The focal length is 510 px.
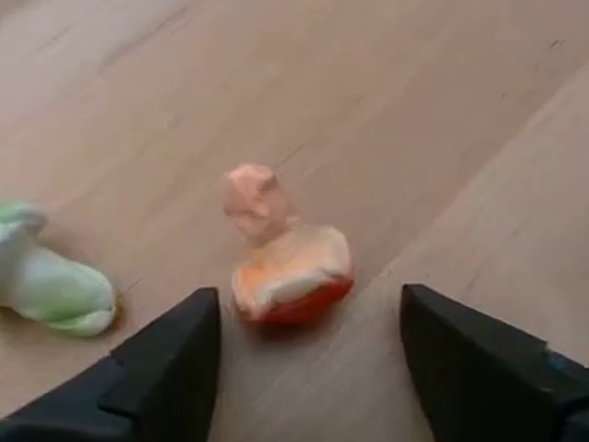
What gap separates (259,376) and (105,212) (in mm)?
52

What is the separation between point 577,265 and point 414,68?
6.2cm

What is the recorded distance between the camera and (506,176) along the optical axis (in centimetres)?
12.3

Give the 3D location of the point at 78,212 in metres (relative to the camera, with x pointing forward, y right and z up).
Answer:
(0.117, -0.051, 0.002)

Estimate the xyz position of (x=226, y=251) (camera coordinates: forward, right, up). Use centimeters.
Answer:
(11.4, -1.5, -0.7)

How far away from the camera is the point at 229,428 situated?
0.319ft

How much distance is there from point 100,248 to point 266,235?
39mm

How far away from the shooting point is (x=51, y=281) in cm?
9.3

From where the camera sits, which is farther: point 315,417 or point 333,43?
point 333,43

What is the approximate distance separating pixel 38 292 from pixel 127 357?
0.03m

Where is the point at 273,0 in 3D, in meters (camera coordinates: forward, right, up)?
(0.148, -0.006, 0.064)

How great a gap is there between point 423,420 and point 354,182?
0.05 m

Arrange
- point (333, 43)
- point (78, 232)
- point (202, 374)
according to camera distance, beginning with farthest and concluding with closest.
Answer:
1. point (333, 43)
2. point (78, 232)
3. point (202, 374)

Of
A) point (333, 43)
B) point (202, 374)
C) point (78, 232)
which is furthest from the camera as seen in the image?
point (333, 43)

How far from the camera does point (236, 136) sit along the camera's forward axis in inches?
5.00

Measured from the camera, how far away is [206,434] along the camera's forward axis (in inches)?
3.72

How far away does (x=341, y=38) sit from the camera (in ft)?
0.47

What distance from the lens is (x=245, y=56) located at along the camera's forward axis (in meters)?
0.14

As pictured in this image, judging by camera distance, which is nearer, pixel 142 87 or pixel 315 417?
pixel 315 417

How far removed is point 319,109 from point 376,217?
3.3cm

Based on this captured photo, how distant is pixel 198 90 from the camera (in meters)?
0.13

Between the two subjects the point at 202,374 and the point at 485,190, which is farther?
the point at 485,190

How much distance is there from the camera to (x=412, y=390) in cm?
10.1
